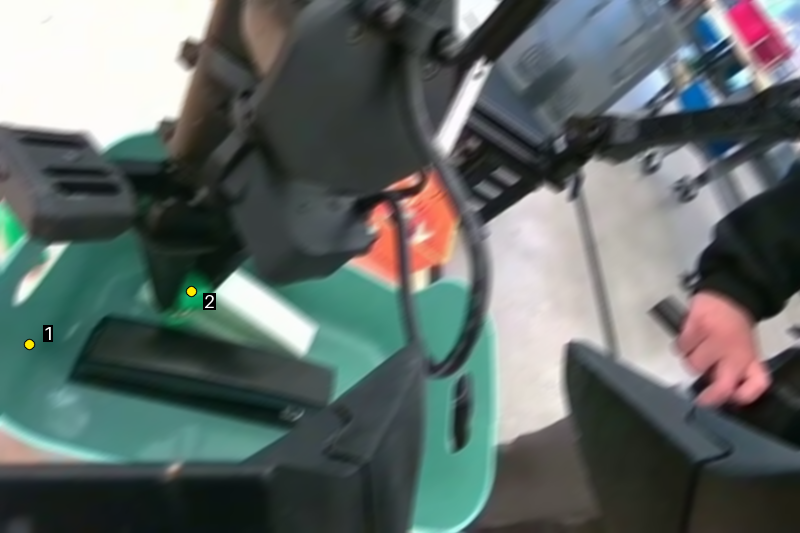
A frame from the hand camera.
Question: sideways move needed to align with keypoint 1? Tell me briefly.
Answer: Estimate: 23.8 cm left.

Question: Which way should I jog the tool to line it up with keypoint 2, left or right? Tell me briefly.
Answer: Left!

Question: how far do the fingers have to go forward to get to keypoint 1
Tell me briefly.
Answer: Around 13.3 cm to go.

